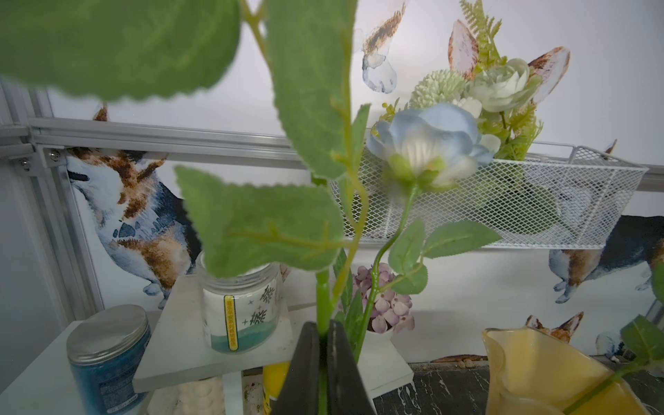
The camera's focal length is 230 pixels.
<question>Find which of the spot at pixel (365, 379) and the spot at pixel (586, 111) lies farther from the camera.
1) the spot at pixel (586, 111)
2) the spot at pixel (365, 379)</question>
<answer>1</answer>
<question>Which is the closer of the two, the spot at pixel (50, 169) or the blue can at (108, 359)?
1) the spot at pixel (50, 169)
2) the blue can at (108, 359)</question>
<answer>2</answer>
<question>Estimate depth: the spot at pixel (467, 64).
1) 17 centimeters
2) 24 centimeters
3) 35 centimeters
4) 51 centimeters</question>
<answer>3</answer>
<question>In this picture, how far from the camera is the spot at pixel (123, 379)?
1) 13 centimeters
2) 23 centimeters</question>
<answer>2</answer>
<question>Where along the depth axis is the spot at pixel (52, 179), counting from the camera?
1) 162 centimeters
2) 32 centimeters
3) 94 centimeters
4) 54 centimeters</question>
<answer>2</answer>
<question>the depth at the spot at pixel (62, 268)?
1) 12 centimeters
2) 17 centimeters
3) 24 centimeters
4) 34 centimeters</question>
<answer>4</answer>
